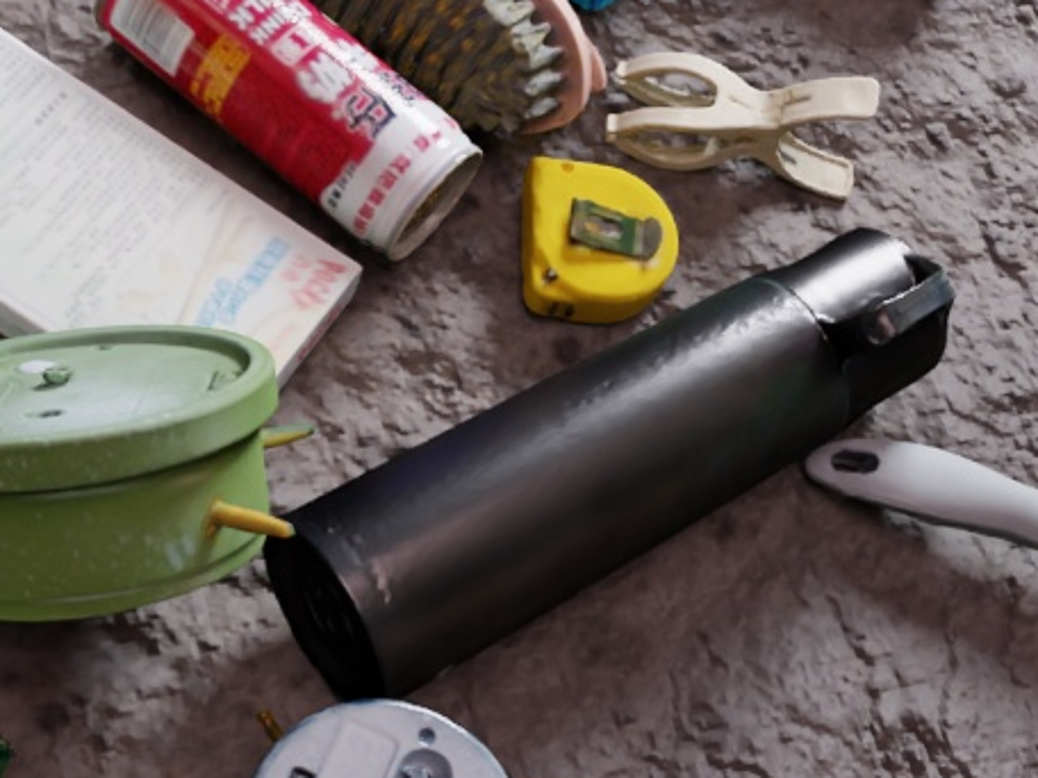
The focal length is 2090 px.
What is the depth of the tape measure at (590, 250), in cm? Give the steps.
Opposite edges: (599, 164), (599, 324)
Real size parallel to the image plane ≈ 5.7 cm
Apparent size = 324 - 164 = 160 px
Depth = focal length * real size / apparent size = 2090 * 5.7 / 160 = 74.5 cm
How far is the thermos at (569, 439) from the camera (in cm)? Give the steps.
Opposite edges: (289, 632), (950, 286)
Real size parallel to the image plane ≈ 24.3 cm
Apparent size = sqrt((950 - 289)^2 + (632 - 286)^2) = 746 px
Depth = focal length * real size / apparent size = 2090 * 24.3 / 746 = 68.1 cm
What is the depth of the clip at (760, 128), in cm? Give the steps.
Opposite edges: (616, 68), (876, 114)
Real size parallel to the image plane ≈ 9.8 cm
Apparent size = sqrt((876 - 616)^2 + (114 - 68)^2) = 264 px
Depth = focal length * real size / apparent size = 2090 * 9.8 / 264 = 77.6 cm
